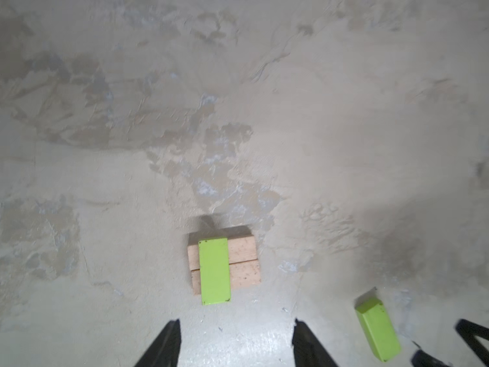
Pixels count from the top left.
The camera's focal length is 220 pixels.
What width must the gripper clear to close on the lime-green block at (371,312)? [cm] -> 3
